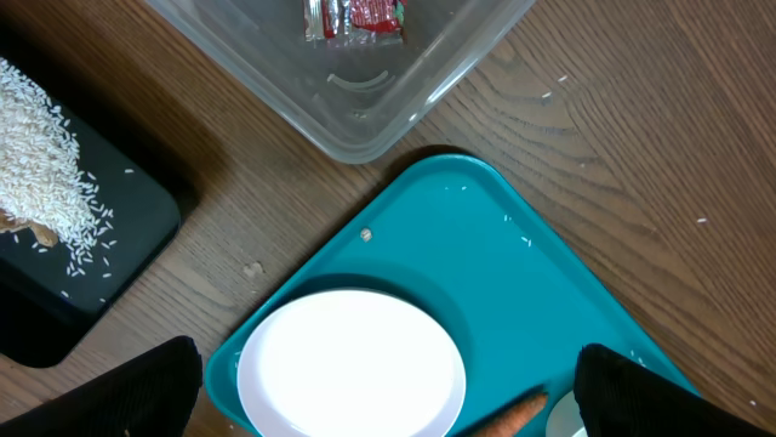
[request] Does moving the gripper forward 7.3 cm result in the fingertips stopping short of the black tray at <46, 319>? Return a boolean.
[reply] true
[request] What's the vertical direction in the image for the gripper to approach the carrot at <513, 419>?
[reply] down
[request] Is the black tray at <46, 319> positioned left of the gripper? Return a boolean.
[reply] true
[request] To put the black tray at <46, 319> at the carrot at <513, 419>, which way in the frame must it move? Answer with up or down.
[reply] down
[request] Someone wants to drag the carrot at <513, 419> to the black tray at <46, 319>. Do they drag it right or left in the picture?
[reply] left
